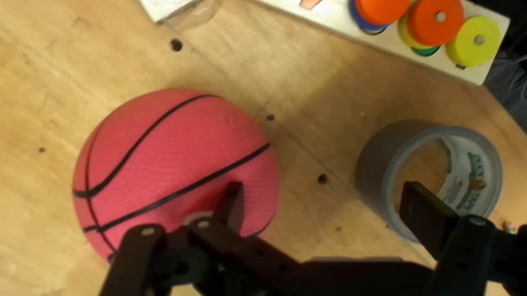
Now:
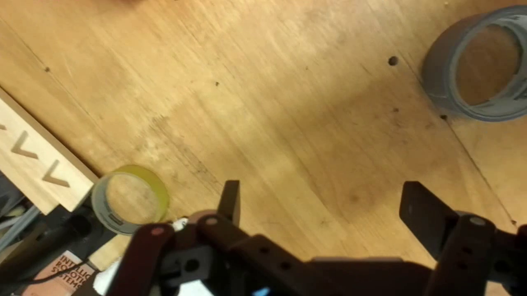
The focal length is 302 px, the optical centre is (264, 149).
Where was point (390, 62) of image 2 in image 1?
[320, 181]
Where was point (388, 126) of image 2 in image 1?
[334, 247]
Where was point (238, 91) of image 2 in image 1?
hidden
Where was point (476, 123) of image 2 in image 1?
hidden
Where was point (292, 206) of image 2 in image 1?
out of view
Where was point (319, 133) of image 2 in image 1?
hidden
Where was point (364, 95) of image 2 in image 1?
[301, 219]
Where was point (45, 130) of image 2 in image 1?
out of view
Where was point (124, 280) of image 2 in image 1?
on the gripper
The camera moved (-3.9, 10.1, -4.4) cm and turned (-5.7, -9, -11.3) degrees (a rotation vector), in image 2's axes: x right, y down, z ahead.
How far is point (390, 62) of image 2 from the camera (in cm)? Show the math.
Same point in image 1: (320, 181)
Lens distortion: small
With the camera's turn undone = (320, 181) rotated by (5.7, 9, 11.3) degrees = (365, 167)
Parallax in y = 167 - 62 = 105 px
Pixels from centre = 167 - 149 = 18 px
Depth = (focal length × move down - pixels from centre × move ahead) / parallax = (302 × 10.1 - 18 × (-4.4)) / 105 = (3050.2 - (-79.2)) / 105 = 3129.4 / 105 = 29.8 cm
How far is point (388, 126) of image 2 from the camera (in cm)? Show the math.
Same point in image 1: (334, 247)
Lens distortion: small
With the camera's turn undone = (334, 247) rotated by (5.7, 9, 11.3) degrees = (365, 235)
Parallax in y = 235 - 126 = 109 px
Pixels from centre = 235 - 149 = 86 px
Depth = (focal length × move down - pixels from centre × move ahead) / parallax = (302 × 10.1 - 86 × (-4.4)) / 109 = (3050.2 - (-378.4)) / 109 = 3428.6 / 109 = 31.5 cm
